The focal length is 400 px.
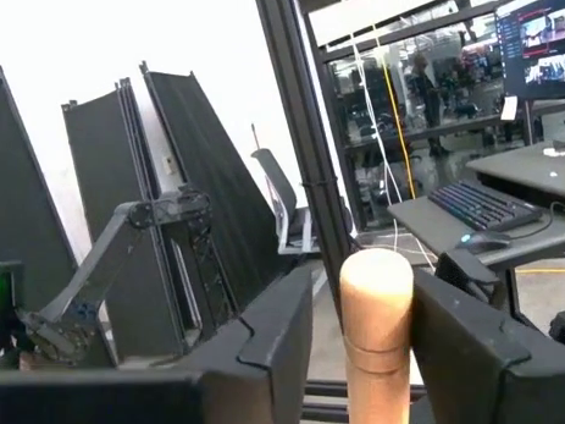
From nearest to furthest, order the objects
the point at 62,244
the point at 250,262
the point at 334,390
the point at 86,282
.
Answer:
the point at 86,282 → the point at 334,390 → the point at 62,244 → the point at 250,262

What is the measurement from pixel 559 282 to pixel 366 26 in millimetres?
2603

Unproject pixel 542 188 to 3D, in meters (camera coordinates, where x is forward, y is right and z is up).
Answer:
(0.982, 0.696, 0.063)

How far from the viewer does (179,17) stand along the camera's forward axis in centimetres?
315.9

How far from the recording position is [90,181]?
2728mm

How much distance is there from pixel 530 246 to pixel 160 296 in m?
2.39

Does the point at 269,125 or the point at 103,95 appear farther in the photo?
the point at 269,125

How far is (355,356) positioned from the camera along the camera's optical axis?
0.10 meters

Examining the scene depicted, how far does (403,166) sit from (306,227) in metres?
1.39

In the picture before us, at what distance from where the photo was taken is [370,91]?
11.826 feet

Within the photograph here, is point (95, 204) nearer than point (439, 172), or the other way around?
point (95, 204)

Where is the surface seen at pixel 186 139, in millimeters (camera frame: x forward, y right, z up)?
(2843, -658, 500)

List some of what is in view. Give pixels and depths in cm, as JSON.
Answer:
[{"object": "wooden handle", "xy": [375, 287], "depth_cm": 8.9}]

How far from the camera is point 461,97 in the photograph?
3340 millimetres

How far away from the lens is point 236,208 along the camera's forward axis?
10.296 ft

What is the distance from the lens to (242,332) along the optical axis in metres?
0.07

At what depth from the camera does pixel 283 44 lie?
0.47m

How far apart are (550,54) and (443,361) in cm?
131.1
